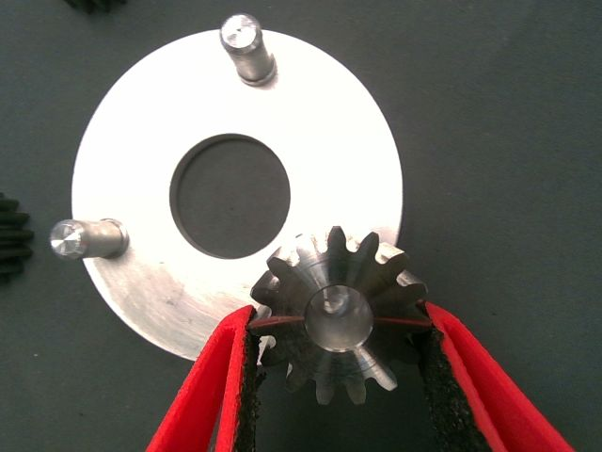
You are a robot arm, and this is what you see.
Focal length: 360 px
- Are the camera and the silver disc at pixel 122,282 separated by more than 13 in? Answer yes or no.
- No.
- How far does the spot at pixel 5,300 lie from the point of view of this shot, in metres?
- 0.159 m.
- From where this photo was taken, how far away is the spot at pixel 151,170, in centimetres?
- 14.6 cm.
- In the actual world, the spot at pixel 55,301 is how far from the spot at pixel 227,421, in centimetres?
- 13.4 cm.
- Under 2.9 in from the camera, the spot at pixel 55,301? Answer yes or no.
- No.
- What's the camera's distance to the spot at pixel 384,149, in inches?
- 5.5 in.
